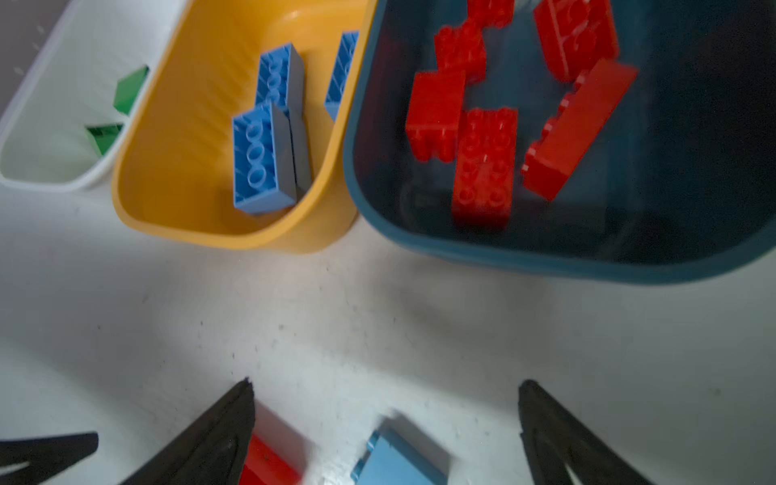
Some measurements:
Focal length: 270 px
Making a two-panel strip of the square green brick at (x=130, y=85) and the long blue lego at (x=394, y=463) arranged as they are in the photo, which panel goes on the left, the square green brick at (x=130, y=85) or the long blue lego at (x=394, y=463)?
Answer: The square green brick
Would sliding the long blue lego at (x=394, y=463) rightward in the image start closing the horizontal gap to the square green brick at (x=130, y=85)?
Answer: No
Suppose a lens blur is added that grows stronger with distance from the camera. Which of the blue brick at (x=265, y=184) or the square green brick at (x=130, y=85) would be less blurred?
Answer: The blue brick
Suppose you stand behind the camera facing the same way. Which shoulder, right or left, is the yellow container at (x=173, y=176) farther from?
Answer: Right
If this picture were projected onto a screen, which side would the blue brick at (x=265, y=184) be on for the audience in front: left or right?
Answer: Left
